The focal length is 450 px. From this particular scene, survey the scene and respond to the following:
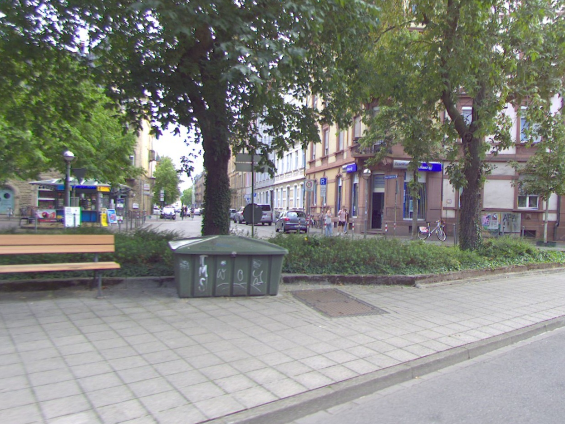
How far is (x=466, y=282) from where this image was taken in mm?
8712

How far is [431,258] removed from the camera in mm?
8961

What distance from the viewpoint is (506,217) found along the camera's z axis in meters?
25.1

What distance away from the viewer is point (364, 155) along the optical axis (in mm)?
26175

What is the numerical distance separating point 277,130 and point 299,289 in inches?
201

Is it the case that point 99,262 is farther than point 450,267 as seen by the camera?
No

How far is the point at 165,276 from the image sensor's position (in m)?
7.63

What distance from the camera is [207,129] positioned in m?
10.5

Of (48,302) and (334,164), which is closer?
(48,302)

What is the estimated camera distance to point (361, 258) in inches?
335

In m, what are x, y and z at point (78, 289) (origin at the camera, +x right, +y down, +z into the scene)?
(-3.00, 1.11, 7.02)

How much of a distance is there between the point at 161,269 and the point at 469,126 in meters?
8.98

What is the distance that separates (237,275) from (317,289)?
1470 mm

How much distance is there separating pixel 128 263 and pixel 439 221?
60.5 feet

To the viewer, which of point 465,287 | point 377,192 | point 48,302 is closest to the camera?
point 48,302

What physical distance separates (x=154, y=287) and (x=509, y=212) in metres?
22.7

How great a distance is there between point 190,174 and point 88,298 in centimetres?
539

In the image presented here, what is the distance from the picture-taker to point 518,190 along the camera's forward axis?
81.5 feet

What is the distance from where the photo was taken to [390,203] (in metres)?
26.0

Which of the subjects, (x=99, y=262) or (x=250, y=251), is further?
(x=99, y=262)

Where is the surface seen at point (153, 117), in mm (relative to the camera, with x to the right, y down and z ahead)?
(-2620, -1862, 9634)

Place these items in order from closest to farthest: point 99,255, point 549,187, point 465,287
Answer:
1. point 99,255
2. point 465,287
3. point 549,187

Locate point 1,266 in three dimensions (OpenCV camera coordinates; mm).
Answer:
(-3612, 681, 6242)
